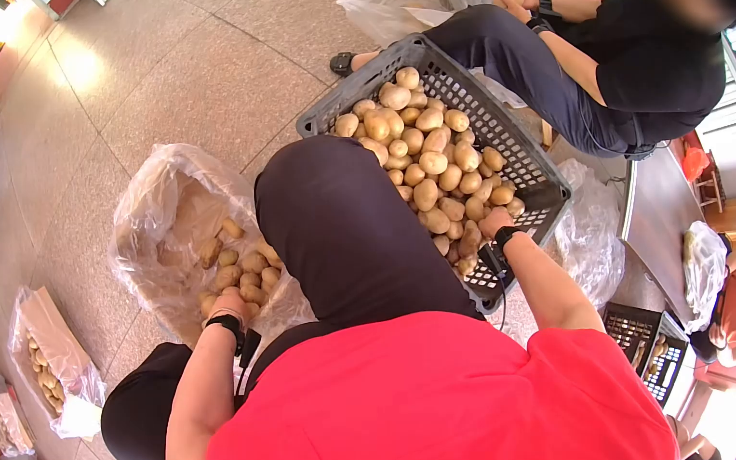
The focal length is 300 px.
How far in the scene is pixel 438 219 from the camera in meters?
0.599

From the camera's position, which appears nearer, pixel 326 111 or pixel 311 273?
pixel 311 273

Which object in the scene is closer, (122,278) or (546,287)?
(546,287)

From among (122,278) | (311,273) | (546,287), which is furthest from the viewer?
(122,278)

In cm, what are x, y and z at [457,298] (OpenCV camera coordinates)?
(11.2, 8.4, 35.1)

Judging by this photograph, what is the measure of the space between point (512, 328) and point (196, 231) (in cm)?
92.5

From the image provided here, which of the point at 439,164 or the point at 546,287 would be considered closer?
the point at 546,287

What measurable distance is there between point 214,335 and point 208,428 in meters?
0.162

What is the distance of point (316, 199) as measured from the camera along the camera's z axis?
26.0 centimetres

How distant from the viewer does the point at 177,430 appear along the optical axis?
232mm

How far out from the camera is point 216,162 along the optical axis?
0.566m

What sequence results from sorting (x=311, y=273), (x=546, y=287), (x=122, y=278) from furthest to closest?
(x=122, y=278) > (x=546, y=287) > (x=311, y=273)

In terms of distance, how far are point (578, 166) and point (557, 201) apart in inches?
13.32

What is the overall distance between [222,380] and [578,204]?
105.6 cm

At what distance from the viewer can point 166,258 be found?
0.648 metres

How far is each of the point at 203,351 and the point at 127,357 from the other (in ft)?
2.051

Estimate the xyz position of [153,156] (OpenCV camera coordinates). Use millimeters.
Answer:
(-463, -173, 509)

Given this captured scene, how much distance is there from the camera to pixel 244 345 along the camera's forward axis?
0.447 metres

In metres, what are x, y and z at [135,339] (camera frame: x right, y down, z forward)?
(-0.701, 0.317, 0.646)

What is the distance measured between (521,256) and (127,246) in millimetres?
778

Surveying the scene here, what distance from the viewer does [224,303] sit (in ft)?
1.622

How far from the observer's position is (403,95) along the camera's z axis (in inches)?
22.94

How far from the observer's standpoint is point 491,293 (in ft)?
1.668
